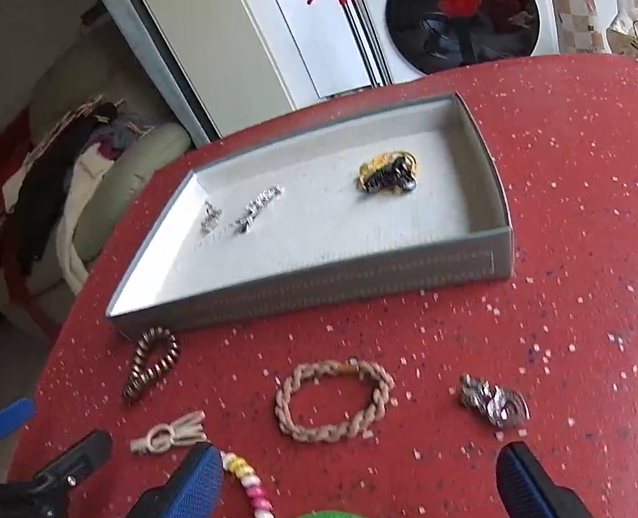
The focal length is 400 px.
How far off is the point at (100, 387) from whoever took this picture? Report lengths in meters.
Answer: 0.289
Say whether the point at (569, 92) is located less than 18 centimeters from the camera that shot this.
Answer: nope
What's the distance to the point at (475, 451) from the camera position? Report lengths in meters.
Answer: 0.148
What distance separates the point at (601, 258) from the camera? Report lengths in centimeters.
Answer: 19.3
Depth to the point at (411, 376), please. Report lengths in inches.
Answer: 7.4
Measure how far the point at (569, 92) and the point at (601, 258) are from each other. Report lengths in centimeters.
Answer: 26.8
